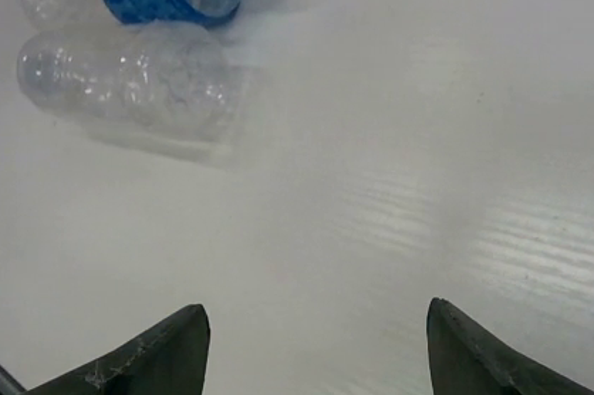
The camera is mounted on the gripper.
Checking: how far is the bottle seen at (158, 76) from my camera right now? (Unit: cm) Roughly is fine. Maybe 32 cm.
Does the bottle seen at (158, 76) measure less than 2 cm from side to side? No
